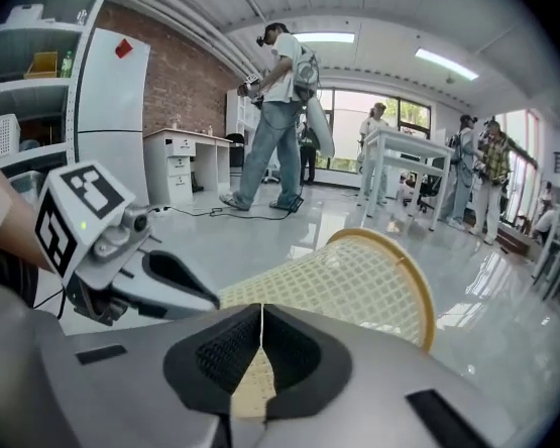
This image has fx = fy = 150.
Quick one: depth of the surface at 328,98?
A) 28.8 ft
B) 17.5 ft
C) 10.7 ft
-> C
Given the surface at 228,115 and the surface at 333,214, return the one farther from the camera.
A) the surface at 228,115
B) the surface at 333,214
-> A
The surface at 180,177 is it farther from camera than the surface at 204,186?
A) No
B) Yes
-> A
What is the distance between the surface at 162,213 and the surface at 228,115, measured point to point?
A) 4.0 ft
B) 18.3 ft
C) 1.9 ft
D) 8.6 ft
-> D
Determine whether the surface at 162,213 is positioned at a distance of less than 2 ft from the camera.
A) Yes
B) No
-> B
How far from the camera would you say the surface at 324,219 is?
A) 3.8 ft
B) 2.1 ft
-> A
